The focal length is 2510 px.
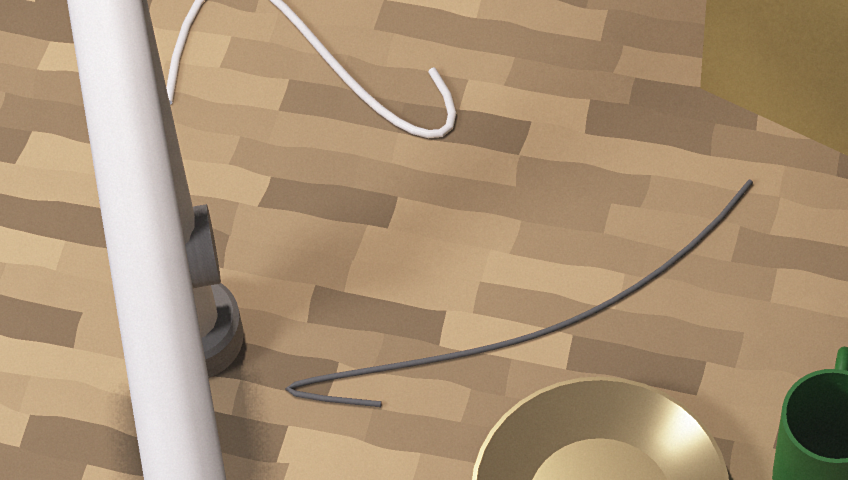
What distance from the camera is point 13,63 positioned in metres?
1.972

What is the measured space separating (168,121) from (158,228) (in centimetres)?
25.7

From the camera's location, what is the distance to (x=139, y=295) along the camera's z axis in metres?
1.365

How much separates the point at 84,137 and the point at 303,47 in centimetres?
18.4

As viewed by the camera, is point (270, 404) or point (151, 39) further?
point (270, 404)

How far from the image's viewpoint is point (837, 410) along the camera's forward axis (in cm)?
172.8

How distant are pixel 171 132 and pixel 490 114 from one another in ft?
1.177

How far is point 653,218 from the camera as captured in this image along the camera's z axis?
1867 millimetres

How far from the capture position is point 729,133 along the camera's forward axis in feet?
6.243

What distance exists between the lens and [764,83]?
6.144 feet

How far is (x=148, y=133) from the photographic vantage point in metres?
1.412

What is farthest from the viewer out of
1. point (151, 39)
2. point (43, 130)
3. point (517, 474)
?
point (43, 130)

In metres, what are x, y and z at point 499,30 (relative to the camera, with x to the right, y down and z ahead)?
(0.059, -0.164, 1.964)

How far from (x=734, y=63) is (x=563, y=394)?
11.54 inches

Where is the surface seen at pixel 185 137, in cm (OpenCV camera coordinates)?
(-18.3, -7.9, 192.7)

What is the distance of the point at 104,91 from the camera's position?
1422mm

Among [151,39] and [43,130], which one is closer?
[151,39]

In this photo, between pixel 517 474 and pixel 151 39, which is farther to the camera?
pixel 517 474

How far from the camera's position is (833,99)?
1840mm

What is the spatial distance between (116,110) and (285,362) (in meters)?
0.443

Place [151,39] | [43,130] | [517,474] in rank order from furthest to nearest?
1. [43,130]
2. [517,474]
3. [151,39]

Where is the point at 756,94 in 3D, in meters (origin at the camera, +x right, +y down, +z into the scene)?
(0.250, -0.109, 1.890)

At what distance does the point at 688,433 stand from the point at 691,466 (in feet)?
0.077
